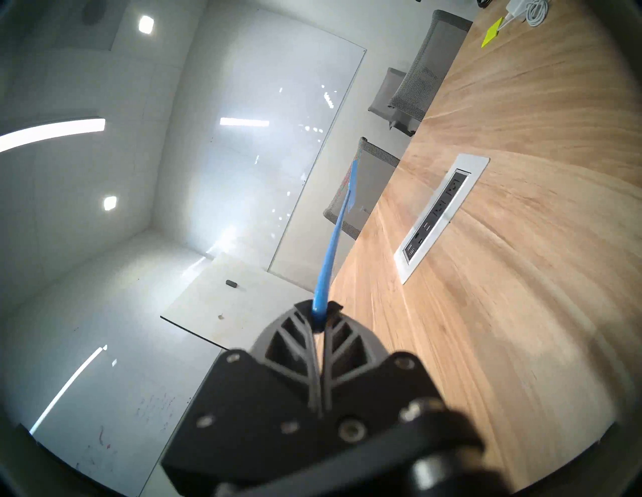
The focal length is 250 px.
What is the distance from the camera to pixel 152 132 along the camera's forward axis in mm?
2502

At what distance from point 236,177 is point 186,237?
1170mm

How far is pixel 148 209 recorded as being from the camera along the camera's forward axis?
3078 mm

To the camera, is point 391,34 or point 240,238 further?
point 240,238

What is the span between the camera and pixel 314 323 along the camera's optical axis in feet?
0.39

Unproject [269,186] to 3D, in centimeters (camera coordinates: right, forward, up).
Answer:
(-57.2, 282.3, 65.1)

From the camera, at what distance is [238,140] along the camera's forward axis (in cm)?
267.7

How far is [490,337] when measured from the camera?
20.5cm

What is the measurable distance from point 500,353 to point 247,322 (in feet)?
7.87

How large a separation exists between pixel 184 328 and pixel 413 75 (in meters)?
2.34

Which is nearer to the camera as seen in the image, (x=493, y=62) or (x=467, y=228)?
(x=467, y=228)

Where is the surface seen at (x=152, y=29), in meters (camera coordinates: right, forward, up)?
(-1.512, 1.706, 1.940)

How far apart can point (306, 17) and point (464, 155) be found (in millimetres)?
2695

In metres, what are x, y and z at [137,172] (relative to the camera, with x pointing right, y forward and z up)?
(-2.094, 2.573, 0.805)

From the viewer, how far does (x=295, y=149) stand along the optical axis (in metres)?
2.63

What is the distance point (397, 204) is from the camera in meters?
0.69

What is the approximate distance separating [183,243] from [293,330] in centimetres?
369.1

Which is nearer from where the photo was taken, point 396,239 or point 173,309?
point 396,239

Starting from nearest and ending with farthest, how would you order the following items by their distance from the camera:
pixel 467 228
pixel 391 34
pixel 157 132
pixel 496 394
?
pixel 496 394, pixel 467 228, pixel 391 34, pixel 157 132

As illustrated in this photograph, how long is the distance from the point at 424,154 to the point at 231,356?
724 mm

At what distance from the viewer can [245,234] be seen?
3.09 metres

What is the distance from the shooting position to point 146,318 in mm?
2152

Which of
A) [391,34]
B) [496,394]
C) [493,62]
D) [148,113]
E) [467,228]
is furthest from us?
[148,113]
